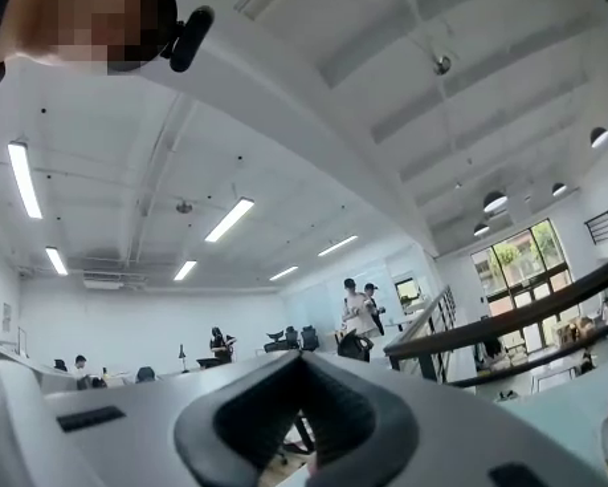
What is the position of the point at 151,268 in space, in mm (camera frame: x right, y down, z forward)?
(-3863, 590, 4339)

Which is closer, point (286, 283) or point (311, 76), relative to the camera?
point (311, 76)

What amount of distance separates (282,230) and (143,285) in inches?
149.72

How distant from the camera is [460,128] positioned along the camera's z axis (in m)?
3.02

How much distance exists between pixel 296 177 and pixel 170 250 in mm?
3459

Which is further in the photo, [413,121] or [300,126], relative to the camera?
[413,121]

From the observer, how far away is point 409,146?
336.4 centimetres

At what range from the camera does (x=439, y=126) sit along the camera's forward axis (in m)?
2.98

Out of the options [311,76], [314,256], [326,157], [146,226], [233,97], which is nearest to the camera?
[233,97]

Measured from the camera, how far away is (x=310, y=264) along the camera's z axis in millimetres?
6271

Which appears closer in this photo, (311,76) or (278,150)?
(311,76)

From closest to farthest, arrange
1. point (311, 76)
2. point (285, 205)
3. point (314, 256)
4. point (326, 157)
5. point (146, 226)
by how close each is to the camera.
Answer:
point (326, 157)
point (311, 76)
point (146, 226)
point (285, 205)
point (314, 256)

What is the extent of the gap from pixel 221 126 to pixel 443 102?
10.678 feet

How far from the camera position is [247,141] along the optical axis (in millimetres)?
2592

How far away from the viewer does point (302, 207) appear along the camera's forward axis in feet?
14.92

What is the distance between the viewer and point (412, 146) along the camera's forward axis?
11.097ft

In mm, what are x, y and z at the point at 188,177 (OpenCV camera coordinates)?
(-1758, -1032, 2769)

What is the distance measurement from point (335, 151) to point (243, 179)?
94.48 inches

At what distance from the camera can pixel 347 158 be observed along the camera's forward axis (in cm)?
132.0

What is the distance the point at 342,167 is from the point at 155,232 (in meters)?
4.01

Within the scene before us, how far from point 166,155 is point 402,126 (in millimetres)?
3411

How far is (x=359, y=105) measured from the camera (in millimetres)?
2507

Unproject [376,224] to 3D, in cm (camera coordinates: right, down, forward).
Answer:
(208.5, -54.7, 553.3)
